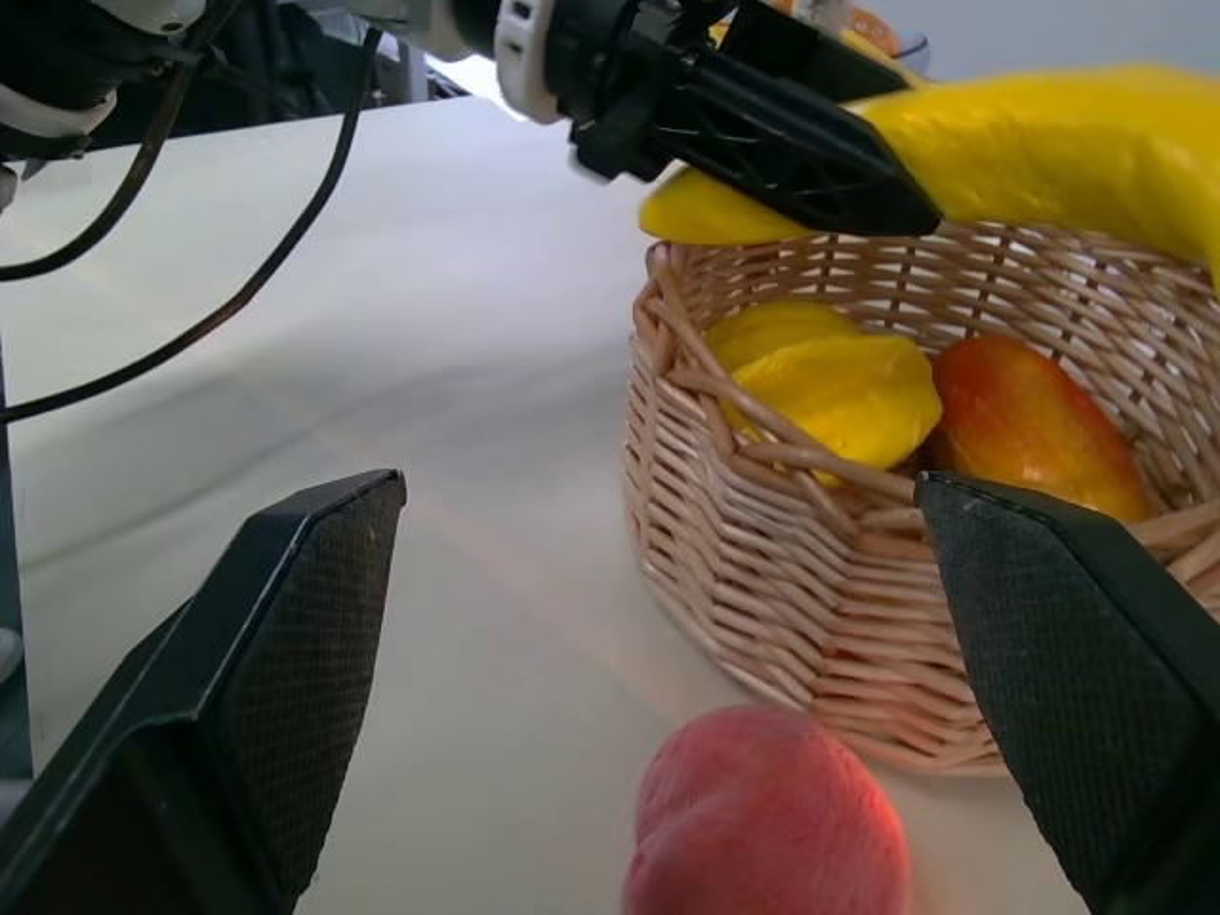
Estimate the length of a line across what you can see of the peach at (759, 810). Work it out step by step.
Actual span ≈ 5.8 cm
Edges: (637, 810), (894, 810)
Span in pixels = 894 − 637 = 257 px
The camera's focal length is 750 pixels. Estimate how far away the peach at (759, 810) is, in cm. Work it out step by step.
Depth = focal length × actual span / span in pixels = 750 × 5.8 / 257 = 16.9 cm
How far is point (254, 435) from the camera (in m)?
0.319
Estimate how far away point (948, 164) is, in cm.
16.0
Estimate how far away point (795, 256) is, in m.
0.297
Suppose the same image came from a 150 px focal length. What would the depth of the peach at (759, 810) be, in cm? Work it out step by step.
Depth = focal length × actual span / span in pixels = 150 × 5.8 / 257 = 3.4 cm
